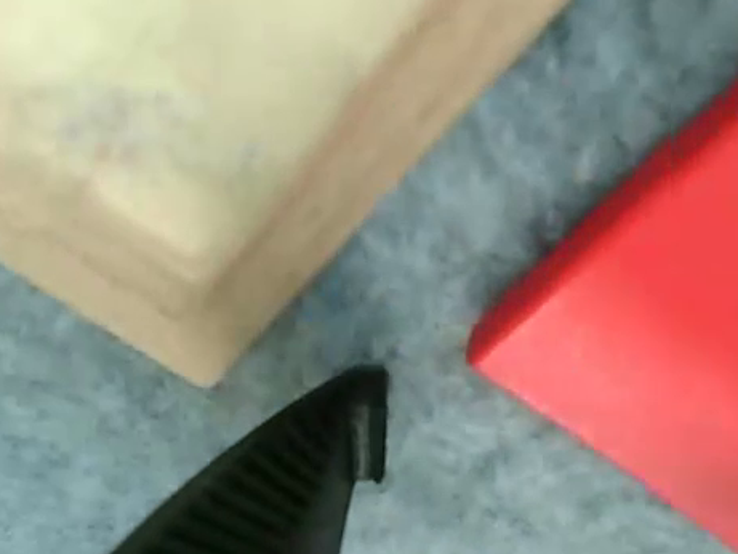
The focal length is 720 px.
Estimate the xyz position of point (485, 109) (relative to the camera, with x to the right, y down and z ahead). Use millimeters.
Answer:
(14, -20, 84)

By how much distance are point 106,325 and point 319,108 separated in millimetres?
46

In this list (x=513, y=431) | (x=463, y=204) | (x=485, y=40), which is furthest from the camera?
(x=513, y=431)

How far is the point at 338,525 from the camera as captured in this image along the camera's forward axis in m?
0.105

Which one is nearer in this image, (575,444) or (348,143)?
(348,143)

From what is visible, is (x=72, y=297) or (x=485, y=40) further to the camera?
(x=72, y=297)

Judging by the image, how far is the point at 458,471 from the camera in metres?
0.121

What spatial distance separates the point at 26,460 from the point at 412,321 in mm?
85

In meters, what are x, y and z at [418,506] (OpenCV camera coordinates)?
(0.009, 0.040, 0.129)

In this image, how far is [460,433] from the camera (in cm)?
11.6

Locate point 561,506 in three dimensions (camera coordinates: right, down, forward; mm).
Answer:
(32, 39, 121)

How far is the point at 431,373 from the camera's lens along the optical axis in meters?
0.110

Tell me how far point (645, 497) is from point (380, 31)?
0.084m

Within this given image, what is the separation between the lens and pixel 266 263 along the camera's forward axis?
0.307 feet

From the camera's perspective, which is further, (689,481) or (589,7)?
(689,481)

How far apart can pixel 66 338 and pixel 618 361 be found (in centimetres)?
8.7

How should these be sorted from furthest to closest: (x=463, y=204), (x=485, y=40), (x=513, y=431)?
(x=513, y=431) → (x=463, y=204) → (x=485, y=40)

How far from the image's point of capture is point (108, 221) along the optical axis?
10.3 cm

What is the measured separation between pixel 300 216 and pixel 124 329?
0.035m

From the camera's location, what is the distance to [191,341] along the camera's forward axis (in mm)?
105

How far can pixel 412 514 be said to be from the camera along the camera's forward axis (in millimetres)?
131

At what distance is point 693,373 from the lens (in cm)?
8.8
